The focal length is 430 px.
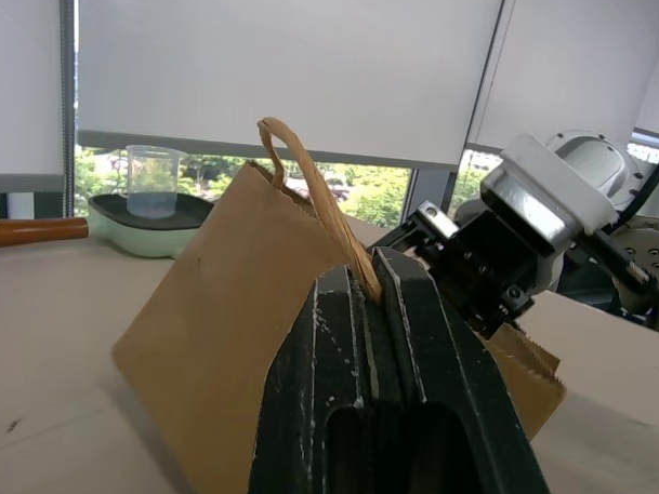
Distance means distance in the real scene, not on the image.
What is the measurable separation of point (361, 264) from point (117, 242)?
543mm

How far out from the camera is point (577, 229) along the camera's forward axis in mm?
174

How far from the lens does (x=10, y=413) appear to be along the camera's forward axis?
0.879 feet

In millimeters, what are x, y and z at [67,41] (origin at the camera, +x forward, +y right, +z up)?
(591, -367, 289)

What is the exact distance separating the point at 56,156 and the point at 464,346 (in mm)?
724

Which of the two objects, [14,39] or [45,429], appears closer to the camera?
[45,429]

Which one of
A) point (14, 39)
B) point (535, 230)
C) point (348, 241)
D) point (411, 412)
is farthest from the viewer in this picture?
point (14, 39)

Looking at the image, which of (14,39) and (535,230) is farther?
(14,39)

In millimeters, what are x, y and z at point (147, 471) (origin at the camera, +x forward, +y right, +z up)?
(242, -104, -129)

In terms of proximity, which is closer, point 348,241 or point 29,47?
point 348,241

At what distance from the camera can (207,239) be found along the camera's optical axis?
22.6 centimetres

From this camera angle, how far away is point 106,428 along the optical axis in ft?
0.88

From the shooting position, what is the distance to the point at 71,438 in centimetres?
25.7

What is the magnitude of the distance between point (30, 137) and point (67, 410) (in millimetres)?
485

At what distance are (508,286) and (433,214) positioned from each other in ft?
0.16

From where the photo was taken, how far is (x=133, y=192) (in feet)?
1.89

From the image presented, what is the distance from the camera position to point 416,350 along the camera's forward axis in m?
0.06

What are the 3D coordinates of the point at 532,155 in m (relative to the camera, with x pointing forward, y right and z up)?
(0.175, 0.083, 0.038)

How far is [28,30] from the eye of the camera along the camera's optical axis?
557 mm

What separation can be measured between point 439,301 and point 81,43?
750 mm

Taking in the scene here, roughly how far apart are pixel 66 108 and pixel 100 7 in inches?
6.43

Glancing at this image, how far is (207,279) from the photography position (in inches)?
8.50

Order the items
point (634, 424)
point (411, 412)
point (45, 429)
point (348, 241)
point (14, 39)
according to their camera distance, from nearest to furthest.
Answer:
point (411, 412) < point (348, 241) < point (45, 429) < point (634, 424) < point (14, 39)
